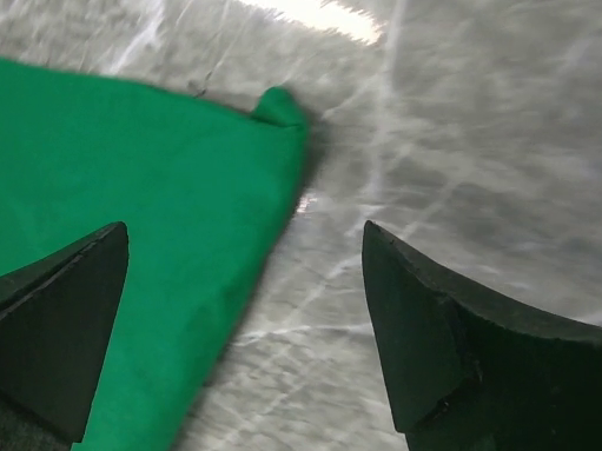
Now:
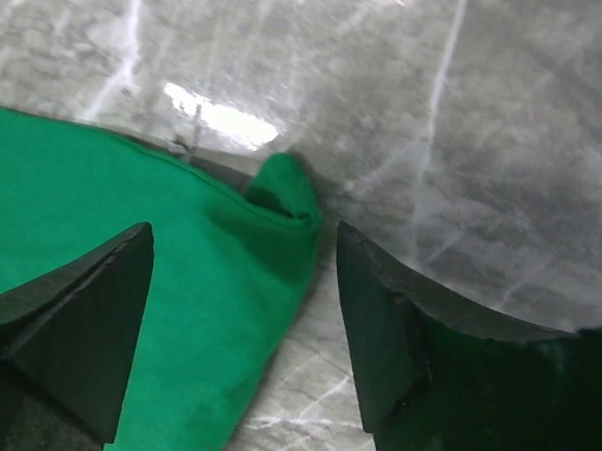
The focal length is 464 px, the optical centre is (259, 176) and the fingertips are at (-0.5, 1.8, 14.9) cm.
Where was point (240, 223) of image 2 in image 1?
[242, 146]
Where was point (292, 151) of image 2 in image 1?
[285, 86]
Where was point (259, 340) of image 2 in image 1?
[254, 247]
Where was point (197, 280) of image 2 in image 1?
[201, 200]
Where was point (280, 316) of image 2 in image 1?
[273, 223]
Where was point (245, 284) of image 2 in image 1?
[243, 197]
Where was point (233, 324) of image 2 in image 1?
[233, 232]
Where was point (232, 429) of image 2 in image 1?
[223, 344]
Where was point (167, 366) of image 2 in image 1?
[172, 279]
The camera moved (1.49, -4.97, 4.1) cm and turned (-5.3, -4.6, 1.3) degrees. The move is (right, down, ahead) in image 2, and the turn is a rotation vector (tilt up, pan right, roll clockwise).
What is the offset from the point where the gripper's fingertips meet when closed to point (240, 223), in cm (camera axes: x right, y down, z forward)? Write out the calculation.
In image 1: (242, 146)
Lens distortion: small
Without the rotation = (242, 146) rotated by (5.3, 4.6, -1.3) degrees = (278, 102)
Disparity in y = 102 - 223 = -121 px
Pixels from centre = 102 - 176 = -74 px
Depth = (focal length * move down - pixels from centre * move ahead) / disparity = (464 * (-4.97) - (-74) * 4.1) / (-121) = (-2306.08 - (-303.4)) / (-121) = -2002.68 / (-121) = 16.6 cm
Right of the camera = (x - centre x) * depth / focal length = (240 - 259) * 16.6 / 464 = -0.7 cm
Down from the camera = (y - centre y) * depth / focal length = (223 - 176) * 16.6 / 464 = 1.7 cm
From the fingertips = (right, down, depth) - fingertips = (-0.7, 1.7, 16.6) - (-0.5, 1.8, 14.9) = (-0.2, -0.1, 1.7) cm
Would the fingertips close on that exact spot? maybe
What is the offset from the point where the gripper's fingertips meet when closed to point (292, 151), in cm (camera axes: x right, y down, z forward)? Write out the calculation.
In image 1: (285, 86)
Lens distortion: small
Without the rotation = (285, 86) rotated by (5.3, 4.6, -1.3) degrees = (321, 39)
Disparity in y = 39 - 151 = -112 px
Pixels from centre = 39 - 176 = -137 px
Depth = (focal length * move down - pixels from centre * move ahead) / disparity = (464 * (-4.97) - (-137) * 4.1) / (-112) = (-2306.08 - (-561.7)) / (-112) = -1744.38 / (-112) = 15.6 cm
Right of the camera = (x - centre x) * depth / focal length = (292 - 259) * 15.6 / 464 = 1.1 cm
Down from the camera = (y - centre y) * depth / focal length = (151 - 176) * 15.6 / 464 = -0.8 cm
From the fingertips = (right, down, depth) - fingertips = (1.1, -0.8, 15.6) - (-0.5, 1.8, 14.9) = (1.6, -2.6, 0.7) cm
Would the fingertips close on that exact spot? no
